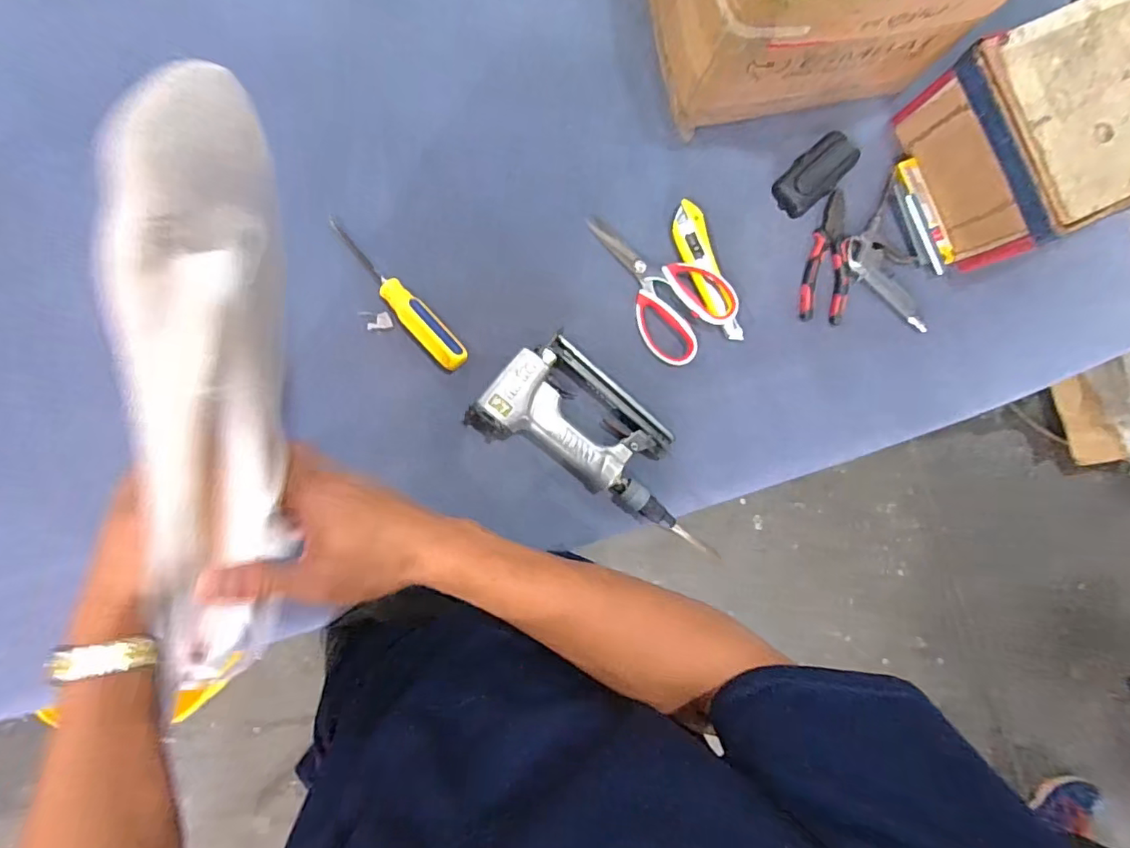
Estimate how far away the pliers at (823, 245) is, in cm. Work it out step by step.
Opposite edges: (832, 192), (810, 319)
True size across the line of sight ~ 15.3 cm
Size in pixels = sqrt((832 - 810)**2 + (319 - 192)**2) = 129 px
Focal length ~ 540 px
Distance = focal length * true size / size in pixels = 540 * 15.3 / 129 = 64.0 cm
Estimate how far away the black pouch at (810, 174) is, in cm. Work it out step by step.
Opposite edges: (777, 206), (854, 144)
True size across the line of sight ~ 11.6 cm
Size in pixels = sqrt((854 - 777)**2 + (206 - 144)**2) = 99 px
Distance = focal length * true size / size in pixels = 540 * 11.6 / 99 = 63.3 cm
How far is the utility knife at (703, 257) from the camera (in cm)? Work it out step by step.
Opposite edges: (683, 198), (730, 340)
True size across the line of sight ~ 17.0 cm
Size in pixels = sqrt((730 - 683)**2 + (340 - 198)**2) = 150 px
Distance = focal length * true size / size in pixels = 540 * 17.0 / 150 = 61.2 cm
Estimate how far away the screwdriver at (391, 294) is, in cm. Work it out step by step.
Opposite edges: (330, 222), (463, 364)
True size across the line of sight ~ 20.7 cm
Size in pixels = sqrt((463 - 330)**2 + (364 - 222)**2) = 195 px
Distance = focal length * true size / size in pixels = 540 * 20.7 / 195 = 57.3 cm
